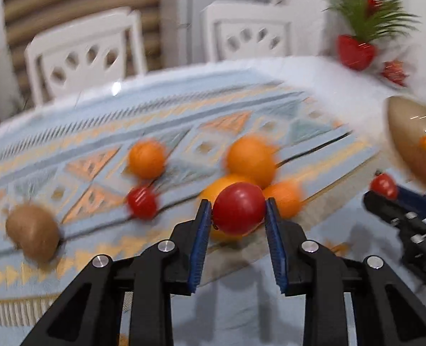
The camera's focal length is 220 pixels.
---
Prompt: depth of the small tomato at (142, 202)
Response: Somewhere near 19.6 cm.

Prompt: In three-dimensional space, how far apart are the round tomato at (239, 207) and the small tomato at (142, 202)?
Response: ~11.4 cm

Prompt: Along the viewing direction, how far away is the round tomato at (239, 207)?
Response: I'd estimate 11.3 cm.

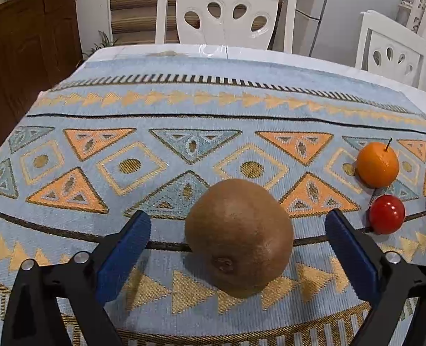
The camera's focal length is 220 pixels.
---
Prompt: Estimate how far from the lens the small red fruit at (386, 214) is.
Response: It's roughly 12.8 cm from the lens.

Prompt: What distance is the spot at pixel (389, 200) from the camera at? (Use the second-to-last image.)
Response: It's 12.3 cm away.

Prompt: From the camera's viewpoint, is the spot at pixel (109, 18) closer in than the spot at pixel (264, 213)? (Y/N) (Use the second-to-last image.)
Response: N

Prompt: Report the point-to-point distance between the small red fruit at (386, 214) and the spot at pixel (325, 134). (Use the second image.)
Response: It comes to 11.2 cm.

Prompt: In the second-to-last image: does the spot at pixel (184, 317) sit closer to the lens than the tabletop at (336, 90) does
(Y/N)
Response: Y

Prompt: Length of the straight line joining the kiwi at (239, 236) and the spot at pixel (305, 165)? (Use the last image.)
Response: 11.7 cm or so.

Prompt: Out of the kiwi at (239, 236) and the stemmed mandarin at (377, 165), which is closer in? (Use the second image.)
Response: The kiwi is in front.

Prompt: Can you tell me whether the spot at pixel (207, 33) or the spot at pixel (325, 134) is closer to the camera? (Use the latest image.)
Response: The spot at pixel (325, 134).

